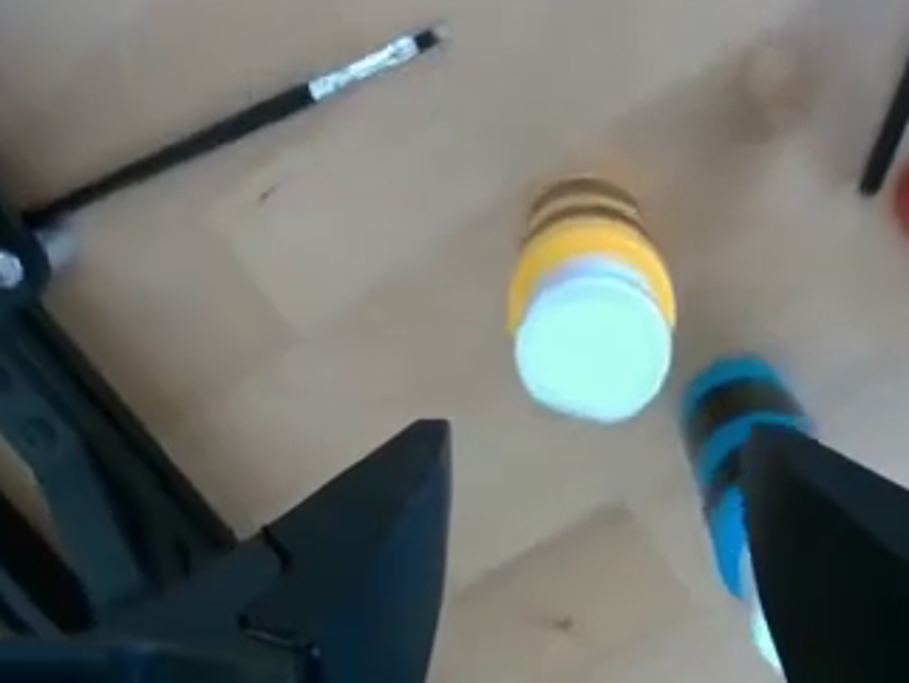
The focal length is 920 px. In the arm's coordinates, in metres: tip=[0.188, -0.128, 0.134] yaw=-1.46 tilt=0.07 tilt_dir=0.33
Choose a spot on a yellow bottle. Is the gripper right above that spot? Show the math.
Yellow bottle: at (590, 313)
Spot straight below the gripper: (573, 327)
Offset right in the image ≈ 0.003 m
Offset up in the image ≈ 0.003 m
Image right, in the arm's axes = (cos(yaw), sin(yaw)) = (cos(-1.46), sin(-1.46)) = (0.111, -0.994)
Image up, in the arm's axes = (-sin(yaw), cos(yaw)) = (0.994, 0.111)
Move = offset right · image right + offset up · image up = 0.003 · (0.111, -0.994) + 0.003 · (0.994, 0.111) = (0.003, -0.003) m
Goal = tip + move = (0.188, -0.128) + (0.003, -0.003) = (0.191, -0.131) m
Distance to move = √(0.003² + (-0.003)²) = 0.004 m
Lined up (within 0.02 m)? 0.004 < 0.02, so yes
